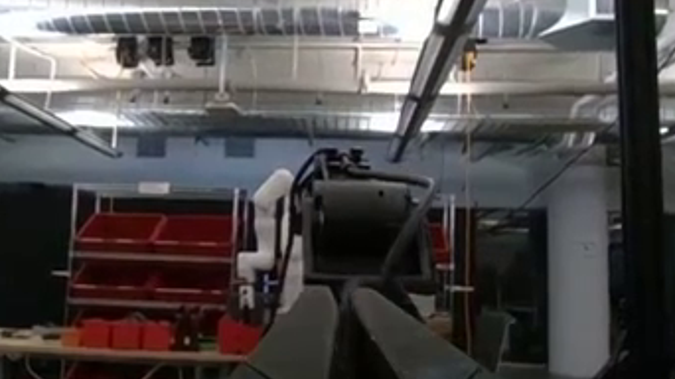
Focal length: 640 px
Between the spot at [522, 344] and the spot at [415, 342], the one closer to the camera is the spot at [415, 342].
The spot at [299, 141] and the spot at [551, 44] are 218 cm apart.
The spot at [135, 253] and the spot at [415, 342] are 362 cm apart.
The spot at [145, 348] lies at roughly 300 cm from the camera.
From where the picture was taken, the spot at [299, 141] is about 517 cm away.
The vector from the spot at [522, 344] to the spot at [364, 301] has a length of 498 cm.
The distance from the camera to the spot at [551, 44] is 363 cm.
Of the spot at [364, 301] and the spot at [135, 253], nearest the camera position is the spot at [364, 301].
